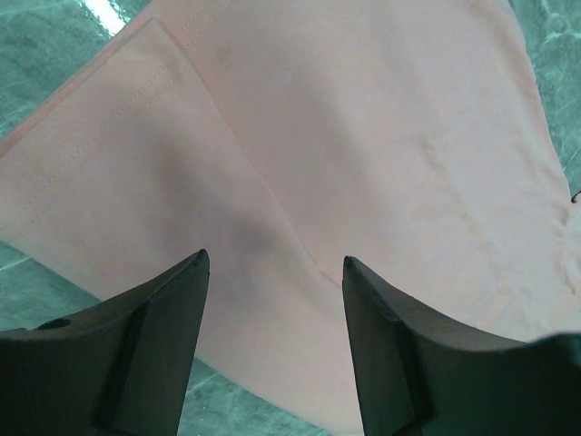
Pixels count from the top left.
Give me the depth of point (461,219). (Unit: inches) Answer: It's 12.6 inches away.
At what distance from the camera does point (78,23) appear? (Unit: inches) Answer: 6.2 inches or so.
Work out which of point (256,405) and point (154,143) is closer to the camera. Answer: Point (154,143) is nearer.
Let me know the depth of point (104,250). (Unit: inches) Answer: Estimated at 7.5 inches.
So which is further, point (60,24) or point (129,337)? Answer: Point (60,24).
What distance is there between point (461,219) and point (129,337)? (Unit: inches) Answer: Around 12.2 inches.
